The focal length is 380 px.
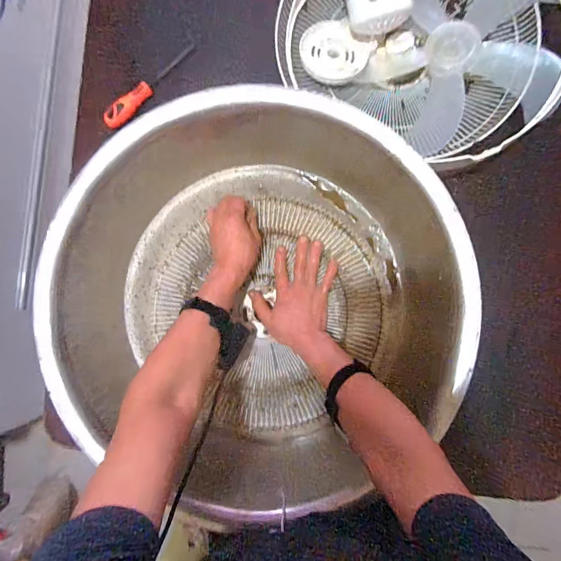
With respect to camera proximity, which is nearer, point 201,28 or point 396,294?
point 396,294

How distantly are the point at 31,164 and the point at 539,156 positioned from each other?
1.28m

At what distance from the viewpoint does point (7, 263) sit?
1.09m

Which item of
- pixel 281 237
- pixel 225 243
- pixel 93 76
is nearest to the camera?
pixel 225 243

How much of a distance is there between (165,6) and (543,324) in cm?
93.3

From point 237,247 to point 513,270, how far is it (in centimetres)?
55.8

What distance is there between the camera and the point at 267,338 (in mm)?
643

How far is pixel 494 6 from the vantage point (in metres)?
0.66

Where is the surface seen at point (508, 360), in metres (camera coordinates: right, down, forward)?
(0.455, 0.160, 0.757)

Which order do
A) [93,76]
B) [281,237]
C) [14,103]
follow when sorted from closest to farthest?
[281,237], [93,76], [14,103]

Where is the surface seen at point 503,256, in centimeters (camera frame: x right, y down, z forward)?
(45.4, -4.9, 77.3)

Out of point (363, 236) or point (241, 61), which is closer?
point (363, 236)

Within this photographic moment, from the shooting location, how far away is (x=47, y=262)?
558mm

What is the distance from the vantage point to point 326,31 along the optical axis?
0.68 metres

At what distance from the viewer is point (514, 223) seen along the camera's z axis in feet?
2.48

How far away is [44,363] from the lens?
0.55m

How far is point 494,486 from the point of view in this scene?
74.8 centimetres

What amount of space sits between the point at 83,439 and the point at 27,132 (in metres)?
0.95

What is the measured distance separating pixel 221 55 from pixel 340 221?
0.43m

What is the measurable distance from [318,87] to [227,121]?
174 mm

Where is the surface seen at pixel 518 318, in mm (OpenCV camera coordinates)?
(467, 75, 746)

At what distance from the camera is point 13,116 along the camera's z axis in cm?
103.6

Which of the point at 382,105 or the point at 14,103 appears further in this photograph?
the point at 14,103
